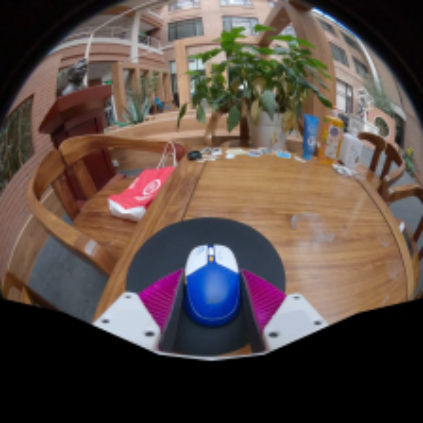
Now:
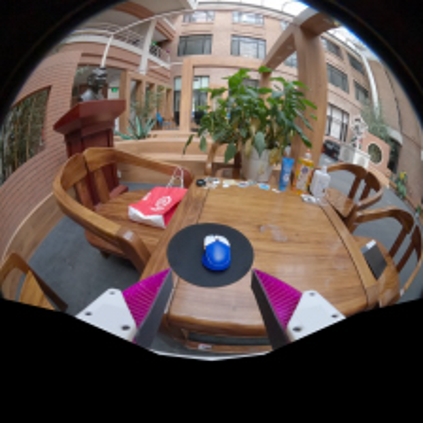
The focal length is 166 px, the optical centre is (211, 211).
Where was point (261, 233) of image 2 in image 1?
[293, 229]
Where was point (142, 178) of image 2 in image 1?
[141, 163]
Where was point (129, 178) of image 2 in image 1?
[127, 165]
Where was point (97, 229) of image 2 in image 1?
[57, 239]
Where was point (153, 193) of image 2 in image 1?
[141, 178]
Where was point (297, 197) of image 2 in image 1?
[328, 168]
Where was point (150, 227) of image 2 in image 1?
[134, 223]
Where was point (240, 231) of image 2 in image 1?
[257, 229]
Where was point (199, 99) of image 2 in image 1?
[197, 78]
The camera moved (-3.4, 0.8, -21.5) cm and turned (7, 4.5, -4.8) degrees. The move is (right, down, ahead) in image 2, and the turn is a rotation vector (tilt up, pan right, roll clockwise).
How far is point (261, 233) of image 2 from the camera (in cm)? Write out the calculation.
Match in image 1: (293, 229)
Lens distortion: too large to triangulate
Depth ~ 47.4 cm
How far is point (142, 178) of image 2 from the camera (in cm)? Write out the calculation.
Match in image 1: (141, 163)
Lens distortion: too large to triangulate
Depth ~ 202.5 cm
